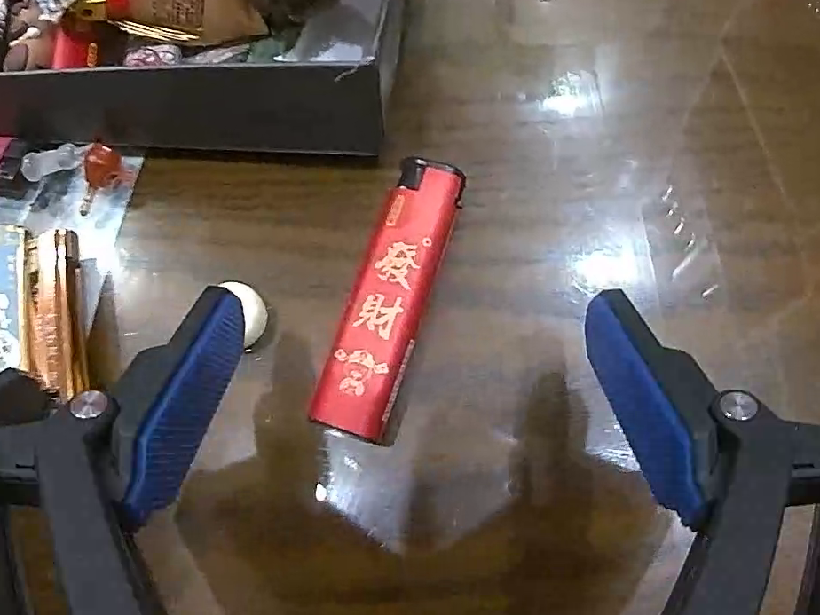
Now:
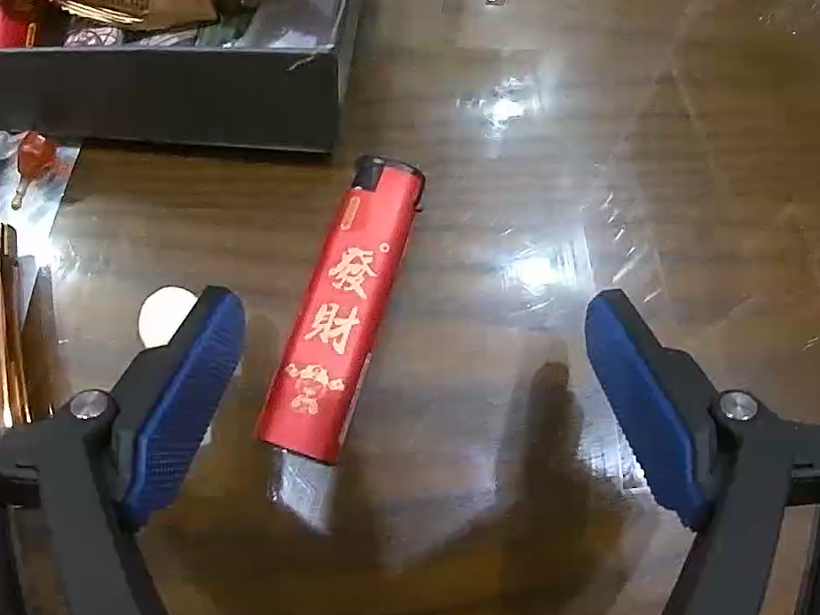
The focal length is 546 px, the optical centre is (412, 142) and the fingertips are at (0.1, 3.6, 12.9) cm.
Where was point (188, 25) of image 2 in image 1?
[241, 40]
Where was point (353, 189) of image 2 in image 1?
[398, 188]
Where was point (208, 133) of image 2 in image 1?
[262, 141]
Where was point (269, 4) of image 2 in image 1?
[316, 17]
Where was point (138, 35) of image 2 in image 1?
[195, 50]
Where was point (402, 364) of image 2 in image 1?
[447, 350]
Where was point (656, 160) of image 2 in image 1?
[711, 153]
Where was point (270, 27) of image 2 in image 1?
[318, 39]
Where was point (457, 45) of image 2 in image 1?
[509, 41]
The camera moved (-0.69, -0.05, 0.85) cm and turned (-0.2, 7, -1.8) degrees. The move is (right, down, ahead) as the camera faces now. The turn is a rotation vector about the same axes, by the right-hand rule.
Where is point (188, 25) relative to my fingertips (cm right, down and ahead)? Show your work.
In image 1: (241, 40)
Lens distortion: too large to triangulate
Depth: about 17.3 cm
Right of the camera: about -7.7 cm
Down from the camera: about -4.0 cm
Offset = (right, down, depth) - fingertips = (-7.7, -4.0, 17.3) - (0.1, 3.6, 12.9) = (-7.8, -7.6, 4.4) cm
Would the fingertips close on that exact spot? no
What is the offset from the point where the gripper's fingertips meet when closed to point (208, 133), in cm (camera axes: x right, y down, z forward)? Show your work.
In image 1: (262, 141)
Lens distortion: too large to triangulate
Depth: about 14.8 cm
Right of the camera: about -5.8 cm
Down from the camera: about -0.3 cm
Offset = (right, down, depth) - fingertips = (-5.8, -0.3, 14.8) - (0.1, 3.6, 12.9) = (-5.9, -3.9, 1.9) cm
Would the fingertips close on that exact spot? no
